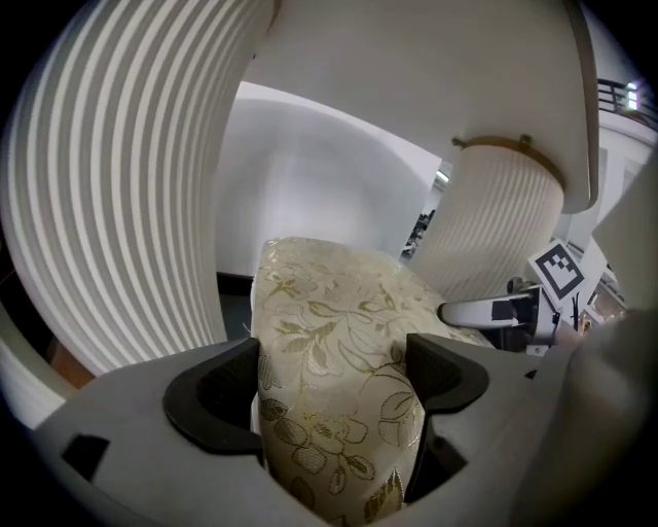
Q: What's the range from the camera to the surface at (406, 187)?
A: Maybe 523 mm.
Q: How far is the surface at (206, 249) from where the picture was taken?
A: Estimated at 217 mm.
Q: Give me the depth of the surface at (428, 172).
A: Its depth is about 503 mm.
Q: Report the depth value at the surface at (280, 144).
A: Close to 353 mm.
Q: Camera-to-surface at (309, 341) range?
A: It's roughly 77 mm from the lens.
